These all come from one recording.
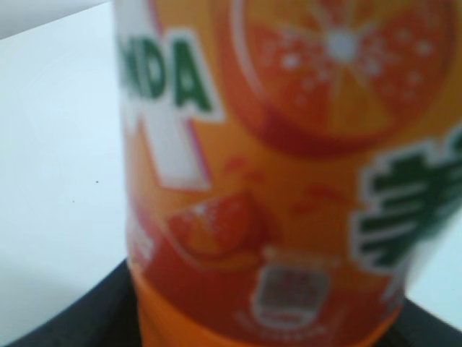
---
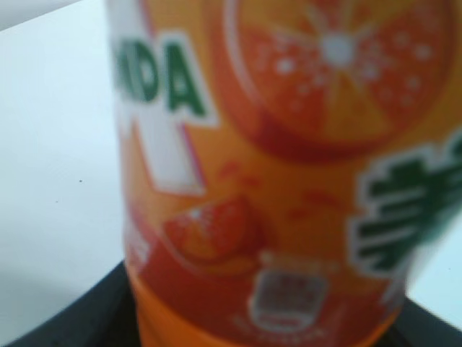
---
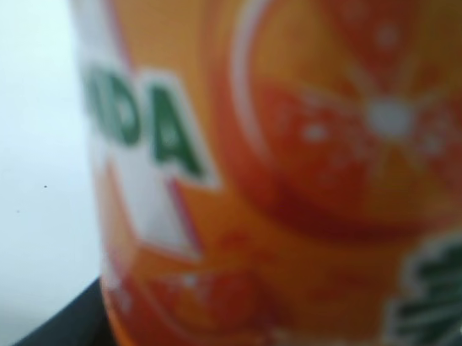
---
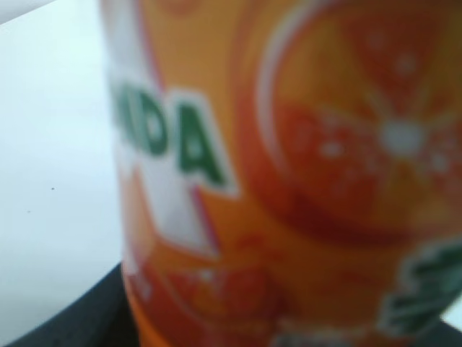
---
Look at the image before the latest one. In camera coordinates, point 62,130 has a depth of 28 cm.
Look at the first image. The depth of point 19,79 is 35 cm.
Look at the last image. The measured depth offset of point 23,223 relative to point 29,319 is 5 cm.
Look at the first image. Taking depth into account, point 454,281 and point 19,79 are 40 cm apart.
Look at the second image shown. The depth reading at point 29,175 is 24 cm.
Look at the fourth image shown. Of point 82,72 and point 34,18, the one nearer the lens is point 82,72.
